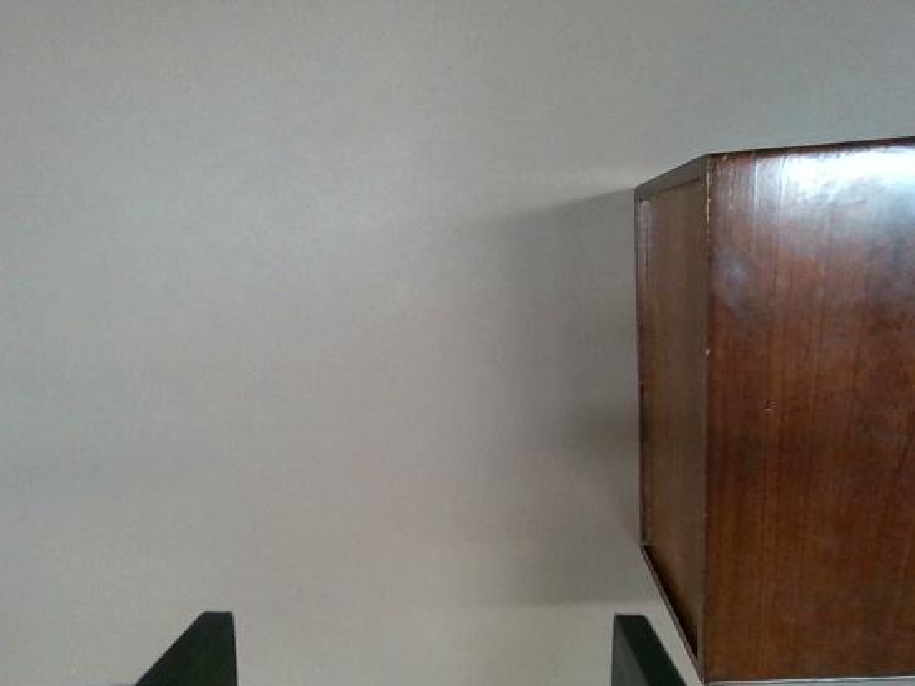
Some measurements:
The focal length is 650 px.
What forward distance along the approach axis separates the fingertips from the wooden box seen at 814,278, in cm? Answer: 22.0 cm.
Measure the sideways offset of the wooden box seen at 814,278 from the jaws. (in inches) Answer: Right by 8.4 in.
